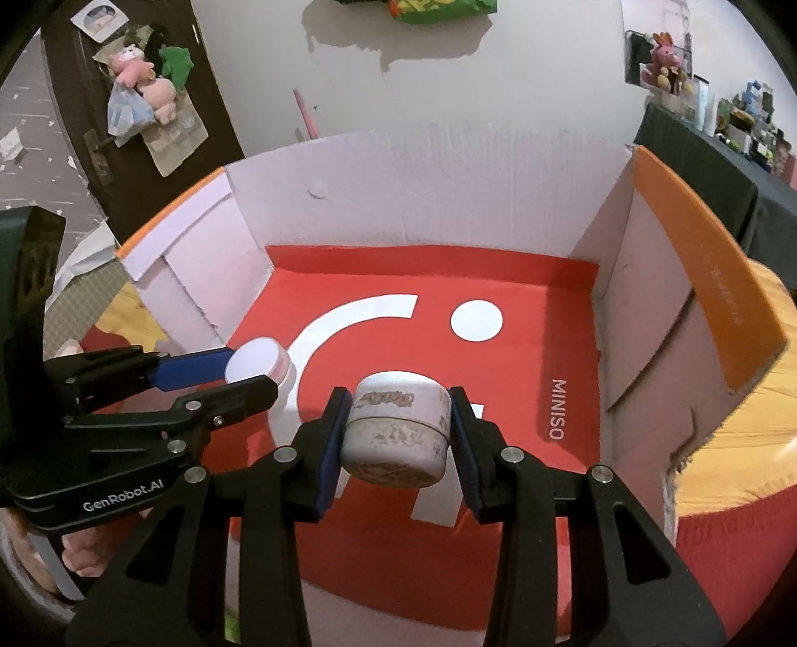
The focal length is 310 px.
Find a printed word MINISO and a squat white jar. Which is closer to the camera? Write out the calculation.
Printed word MINISO: pixel (557, 408), depth ≈ 13.8 cm
Squat white jar: pixel (395, 430), depth ≈ 8.3 cm
Compare the depths: 8.3 < 13.8
Answer: squat white jar
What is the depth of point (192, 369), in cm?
14.6
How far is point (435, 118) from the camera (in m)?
0.98
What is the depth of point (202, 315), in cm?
20.4
